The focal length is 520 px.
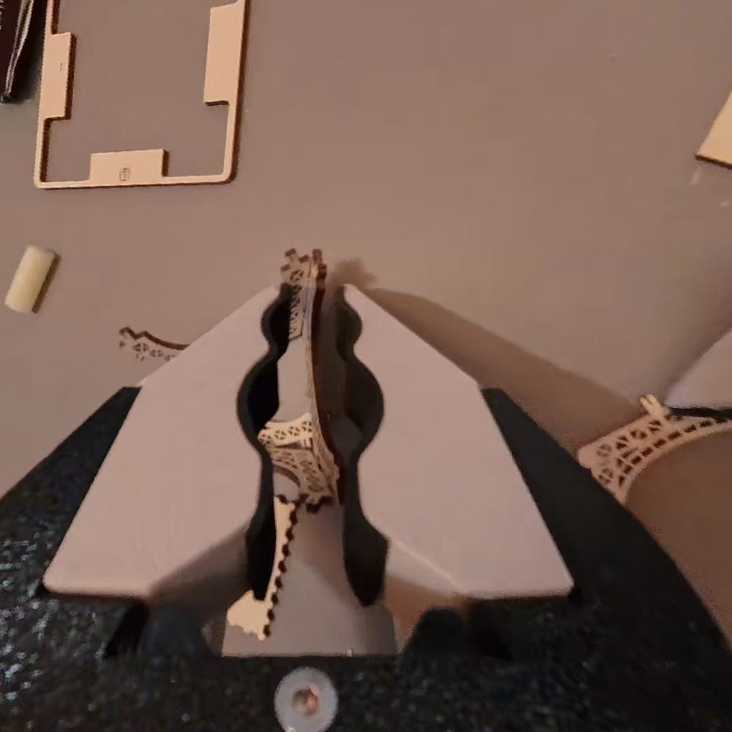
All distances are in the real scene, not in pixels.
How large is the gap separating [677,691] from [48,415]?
20.8 cm

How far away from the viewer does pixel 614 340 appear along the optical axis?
0.479ft

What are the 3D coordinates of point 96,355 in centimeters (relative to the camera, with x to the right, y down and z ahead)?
(-10.4, -0.4, 18.8)

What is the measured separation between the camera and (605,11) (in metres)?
0.145

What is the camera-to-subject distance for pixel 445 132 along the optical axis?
0.155 meters

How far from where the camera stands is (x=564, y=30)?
0.483 ft

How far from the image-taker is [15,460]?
19.9 cm

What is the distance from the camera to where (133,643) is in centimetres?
6.0

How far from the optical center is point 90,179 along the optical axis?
18.4 centimetres

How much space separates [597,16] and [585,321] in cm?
8.3

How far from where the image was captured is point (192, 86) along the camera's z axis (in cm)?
17.6

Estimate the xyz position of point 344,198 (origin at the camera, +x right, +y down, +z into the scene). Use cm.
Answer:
(-0.8, -5.4, 16.3)

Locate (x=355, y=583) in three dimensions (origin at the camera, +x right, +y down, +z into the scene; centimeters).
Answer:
(-0.2, 3.2, 8.0)

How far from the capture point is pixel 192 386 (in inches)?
3.70
